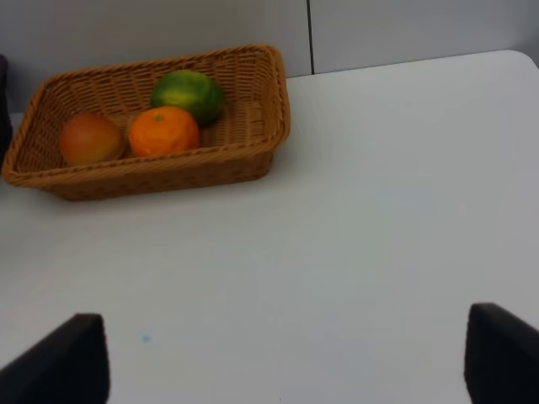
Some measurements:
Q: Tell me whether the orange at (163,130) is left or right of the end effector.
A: left
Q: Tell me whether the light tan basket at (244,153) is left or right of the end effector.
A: left
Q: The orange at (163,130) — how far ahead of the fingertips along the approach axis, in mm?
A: 411 millimeters
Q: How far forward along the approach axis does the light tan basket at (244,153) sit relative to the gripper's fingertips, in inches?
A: 14.0 inches
